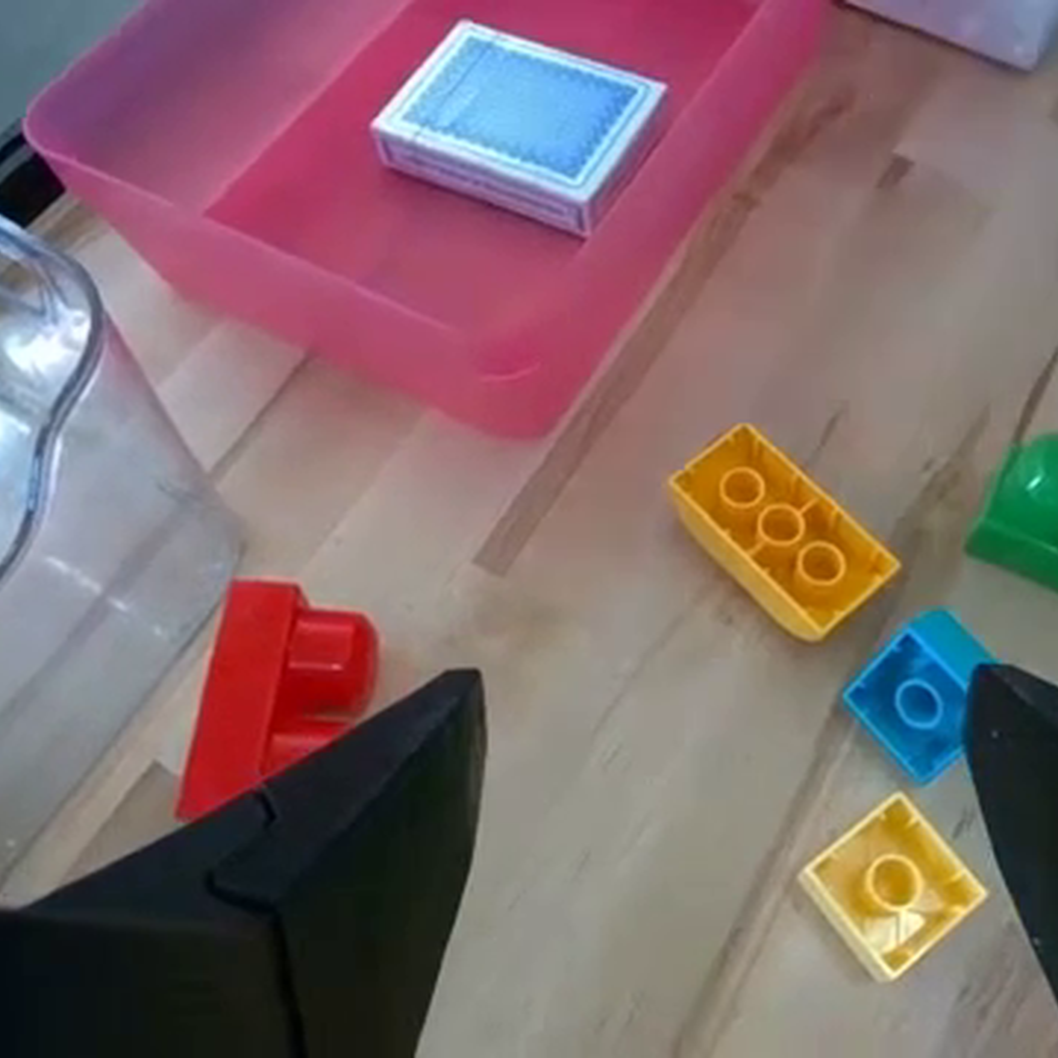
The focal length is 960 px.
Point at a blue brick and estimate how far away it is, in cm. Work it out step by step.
Pixel: (909, 692)
Edges: (881, 742), (979, 644)
Span in the image = sqrt((979 - 881)^2 + (742 - 644)^2) = 139 px
Actual span: about 3.7 cm
Depth = focal length * actual span / span in the image = 960 * 3.7 / 139 = 25.6 cm
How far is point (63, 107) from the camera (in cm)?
29.8
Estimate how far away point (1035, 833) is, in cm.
9.1
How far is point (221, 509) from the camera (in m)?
0.299
